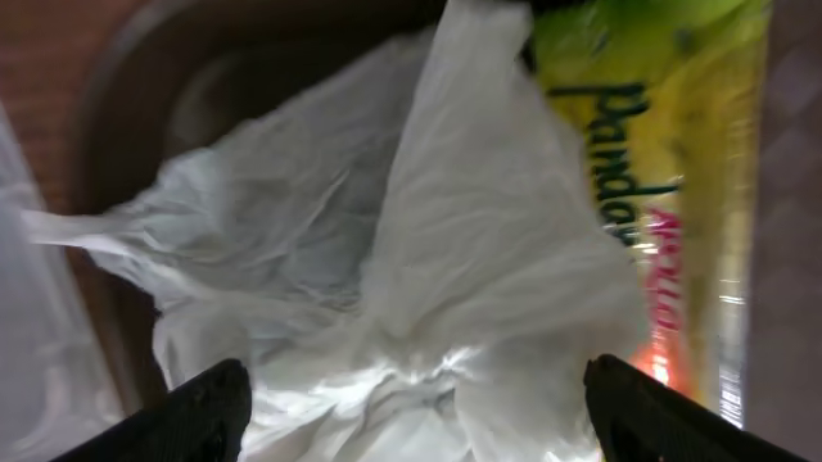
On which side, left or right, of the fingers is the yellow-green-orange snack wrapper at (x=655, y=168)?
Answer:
Right.
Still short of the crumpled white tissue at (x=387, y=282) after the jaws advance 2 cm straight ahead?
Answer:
No.
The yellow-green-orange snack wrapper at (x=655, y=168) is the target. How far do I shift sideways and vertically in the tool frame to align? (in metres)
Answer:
0.057 m to the right / 0.043 m up.
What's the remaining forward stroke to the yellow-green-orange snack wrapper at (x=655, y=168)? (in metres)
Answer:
~0.022 m.
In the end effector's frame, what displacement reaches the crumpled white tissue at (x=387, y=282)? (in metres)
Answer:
0.005 m to the left / 0.020 m up / 0.009 m forward.
